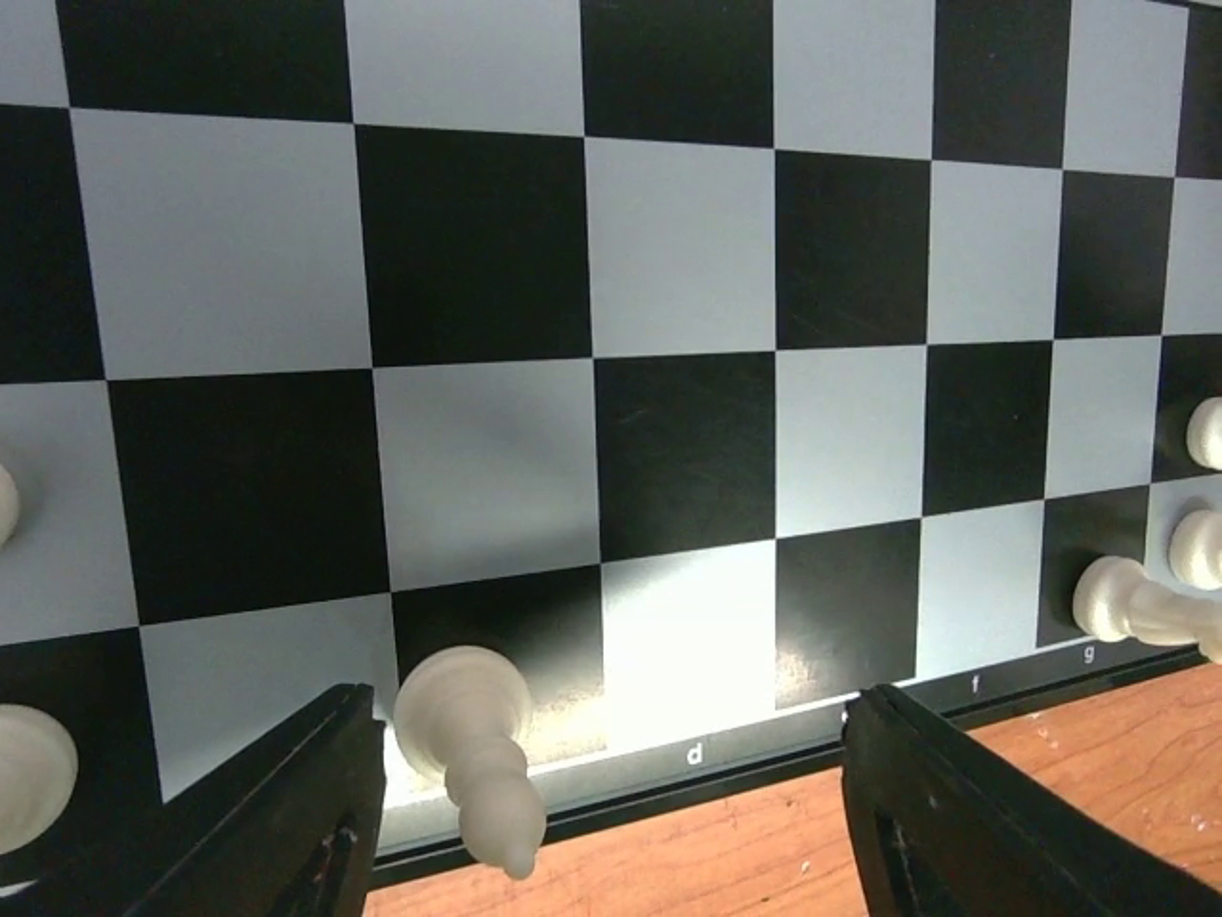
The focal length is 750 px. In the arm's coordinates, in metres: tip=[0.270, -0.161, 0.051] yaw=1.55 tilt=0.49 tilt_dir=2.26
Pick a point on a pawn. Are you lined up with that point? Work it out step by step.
Pawn: at (464, 702)
Going straight down, the gripper lands at: (560, 668)
Error right in the image ~ -0.017 m
Error up in the image ~ 0.002 m
Image right, in the arm's axes = (cos(yaw), sin(yaw)) = (cos(1.55), sin(1.55)) = (0.021, 1.000)
Image up, in the arm's axes = (-sin(yaw), cos(yaw)) = (-1.000, 0.021)
Move = error right * image right + error up * image up = -0.017 * (0.021, 1.000) + 0.002 * (-1.000, 0.021) = (-0.002, -0.017) m
Goal = tip + move = (0.270, -0.161) + (-0.002, -0.017) = (0.268, -0.178) m
Distance to move = sqrt((-0.002)**2 + (-0.017)**2) = 0.017 m
Lined up (within 0.02 m)? 0.017 < 0.02, so yes
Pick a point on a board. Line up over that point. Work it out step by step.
Board: at (718, 362)
Going straight down, the gripper lands at: (560, 668)
Error right in the image ~ 0.027 m
Error up in the image ~ 0.048 m
Image right, in the arm's axes = (cos(yaw), sin(yaw)) = (cos(1.55), sin(1.55)) = (0.021, 1.000)
Image up, in the arm's axes = (-sin(yaw), cos(yaw)) = (-1.000, 0.021)
Move = error right * image right + error up * image up = 0.027 * (0.021, 1.000) + 0.048 * (-1.000, 0.021) = (-0.047, 0.028) m
Goal = tip + move = (0.270, -0.161) + (-0.047, 0.028) = (0.223, -0.133) m
Distance to move = sqrt((-0.047)**2 + 0.028**2) = 0.055 m
Lined up already (within 0.02 m)? 0.055 >= 0.02, so no
